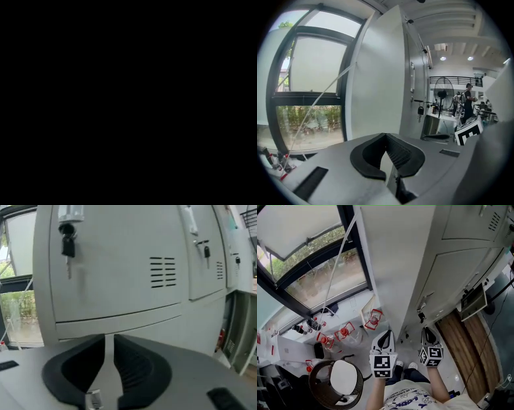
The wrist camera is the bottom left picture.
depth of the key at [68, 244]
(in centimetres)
The camera is 8.7 centimetres from the key at [68, 244].

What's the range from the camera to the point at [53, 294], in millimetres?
Depth: 125 millimetres.

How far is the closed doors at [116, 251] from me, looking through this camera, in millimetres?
Roughly 145 millimetres from the viewpoint.

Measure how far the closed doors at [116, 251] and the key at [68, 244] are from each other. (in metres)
Roughly 0.080 metres.

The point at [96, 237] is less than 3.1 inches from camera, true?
No

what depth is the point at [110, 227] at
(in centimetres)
Somewhere near 13.0 centimetres.

